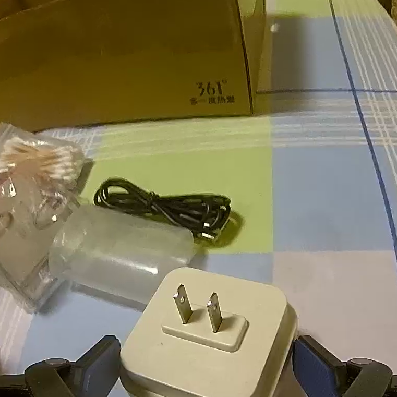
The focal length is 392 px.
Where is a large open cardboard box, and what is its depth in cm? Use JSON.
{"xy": [105, 56], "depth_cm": 27.2}
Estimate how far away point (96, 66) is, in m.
0.282
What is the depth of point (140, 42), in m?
0.260
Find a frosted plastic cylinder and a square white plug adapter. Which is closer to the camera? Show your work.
Frosted plastic cylinder: at (126, 254), depth ~ 21.3 cm
Square white plug adapter: at (209, 359), depth ~ 12.3 cm
Comparison: 12.3 < 21.3
Closer to the camera: square white plug adapter
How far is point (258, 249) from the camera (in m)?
0.232
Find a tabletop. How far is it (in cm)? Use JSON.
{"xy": [339, 202], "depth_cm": 24.2}
